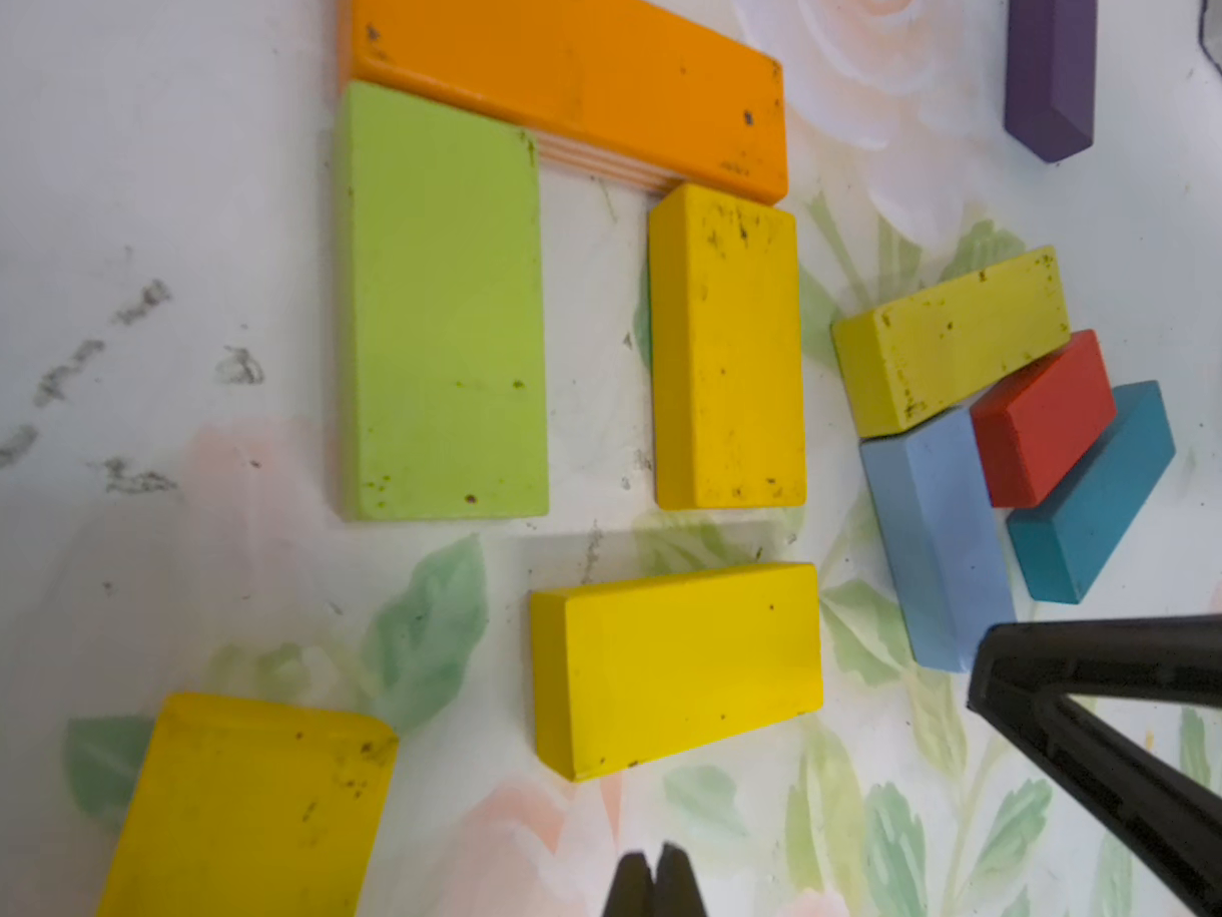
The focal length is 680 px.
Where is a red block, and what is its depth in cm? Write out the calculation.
Pixel: (1047, 419)
Opposite edges: (1015, 373), (1074, 466)
Size in the image = sqrt((1074 - 1015)^2 + (466 - 373)^2) = 110 px
Physical size ≈ 3.4 cm
Depth = focal length * physical size / size in the image = 680 * 3.4 / 110 = 21.0 cm
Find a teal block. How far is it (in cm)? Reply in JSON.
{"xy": [1092, 496], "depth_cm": 21.2}
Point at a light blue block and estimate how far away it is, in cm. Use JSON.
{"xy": [938, 531], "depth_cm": 16.8}
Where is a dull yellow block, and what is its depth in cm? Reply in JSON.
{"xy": [952, 342], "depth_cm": 17.5}
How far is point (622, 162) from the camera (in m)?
0.127
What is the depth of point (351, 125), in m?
0.098
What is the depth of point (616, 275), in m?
0.137
